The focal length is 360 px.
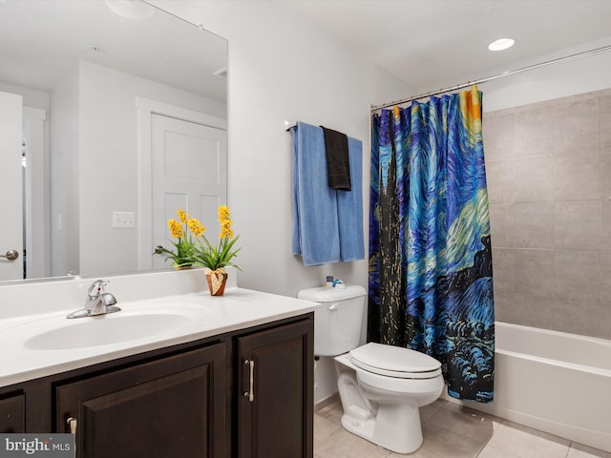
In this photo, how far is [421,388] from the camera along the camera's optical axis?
172cm

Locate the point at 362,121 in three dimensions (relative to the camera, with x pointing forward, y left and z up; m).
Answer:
(2.53, -0.40, 0.75)

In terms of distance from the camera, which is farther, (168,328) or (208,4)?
(208,4)

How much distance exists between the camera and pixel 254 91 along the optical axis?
1.84m

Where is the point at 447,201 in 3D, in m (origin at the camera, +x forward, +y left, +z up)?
(2.17, -0.86, 0.16)

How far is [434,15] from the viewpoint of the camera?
2.07 m

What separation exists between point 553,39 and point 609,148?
79 cm

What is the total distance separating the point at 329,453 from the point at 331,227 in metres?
1.18

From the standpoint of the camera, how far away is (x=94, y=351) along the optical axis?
0.84 meters

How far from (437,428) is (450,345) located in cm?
46

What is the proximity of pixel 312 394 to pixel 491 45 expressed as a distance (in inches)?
96.6

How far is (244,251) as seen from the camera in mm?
1801

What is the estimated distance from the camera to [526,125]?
8.70ft

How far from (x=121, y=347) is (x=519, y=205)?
279 centimetres

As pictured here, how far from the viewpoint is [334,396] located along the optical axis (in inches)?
92.7

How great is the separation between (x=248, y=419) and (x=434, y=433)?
135cm

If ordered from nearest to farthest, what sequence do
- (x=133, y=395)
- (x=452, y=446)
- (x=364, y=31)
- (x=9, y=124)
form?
(x=133, y=395), (x=9, y=124), (x=452, y=446), (x=364, y=31)

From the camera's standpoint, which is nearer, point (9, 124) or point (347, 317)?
point (9, 124)

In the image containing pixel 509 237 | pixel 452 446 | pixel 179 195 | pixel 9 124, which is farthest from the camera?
pixel 509 237

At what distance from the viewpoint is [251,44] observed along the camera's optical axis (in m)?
1.83

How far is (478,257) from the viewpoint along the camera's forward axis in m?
2.07

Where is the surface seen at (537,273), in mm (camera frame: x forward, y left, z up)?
(2621, -1687, -323)
